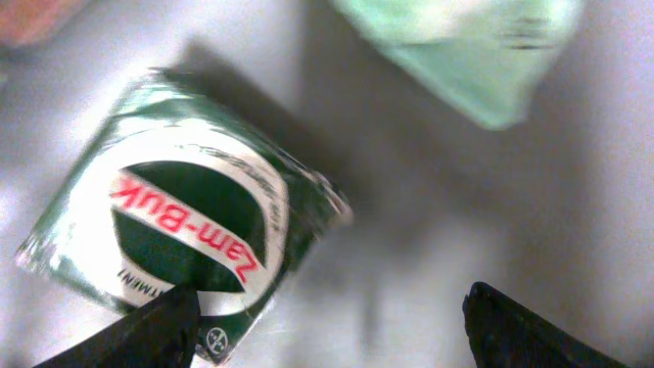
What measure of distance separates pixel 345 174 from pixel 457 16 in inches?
2.29

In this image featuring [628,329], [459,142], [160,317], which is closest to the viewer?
[160,317]

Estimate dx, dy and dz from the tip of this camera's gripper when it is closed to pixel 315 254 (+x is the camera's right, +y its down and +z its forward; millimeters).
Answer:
(-4, -9, 25)

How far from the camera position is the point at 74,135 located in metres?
0.098

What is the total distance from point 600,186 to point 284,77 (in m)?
0.139

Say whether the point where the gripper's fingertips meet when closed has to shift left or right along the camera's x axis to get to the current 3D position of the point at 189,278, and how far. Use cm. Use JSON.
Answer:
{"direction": "left", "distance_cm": 3.7}

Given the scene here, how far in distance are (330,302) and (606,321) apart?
0.136 m

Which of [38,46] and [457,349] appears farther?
[457,349]

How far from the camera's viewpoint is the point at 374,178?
0.120 m

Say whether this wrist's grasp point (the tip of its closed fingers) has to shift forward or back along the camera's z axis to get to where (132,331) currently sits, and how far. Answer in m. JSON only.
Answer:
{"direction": "back", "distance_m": 0.026}

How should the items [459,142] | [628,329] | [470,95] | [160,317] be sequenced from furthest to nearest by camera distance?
[628,329], [459,142], [470,95], [160,317]

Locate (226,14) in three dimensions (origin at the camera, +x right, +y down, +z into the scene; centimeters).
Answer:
(-3.2, -5.2, 10.1)

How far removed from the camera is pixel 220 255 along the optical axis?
0.091 m

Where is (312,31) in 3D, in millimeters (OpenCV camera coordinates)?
(-6, -49, 106)

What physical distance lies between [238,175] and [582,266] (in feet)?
0.503

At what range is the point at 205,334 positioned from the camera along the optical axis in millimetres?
94

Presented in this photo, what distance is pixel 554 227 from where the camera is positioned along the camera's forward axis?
0.139 meters

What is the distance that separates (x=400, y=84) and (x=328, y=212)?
5.1 centimetres

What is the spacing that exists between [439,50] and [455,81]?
0.039ft

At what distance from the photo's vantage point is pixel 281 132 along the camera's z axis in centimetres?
11.0

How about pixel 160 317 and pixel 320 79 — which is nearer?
pixel 160 317

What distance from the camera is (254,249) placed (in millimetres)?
94

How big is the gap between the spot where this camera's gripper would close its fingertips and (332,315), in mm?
34

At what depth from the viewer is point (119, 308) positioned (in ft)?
0.285

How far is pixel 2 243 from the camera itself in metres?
0.099

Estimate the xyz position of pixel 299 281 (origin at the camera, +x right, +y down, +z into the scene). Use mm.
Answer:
(-11, 35, 121)
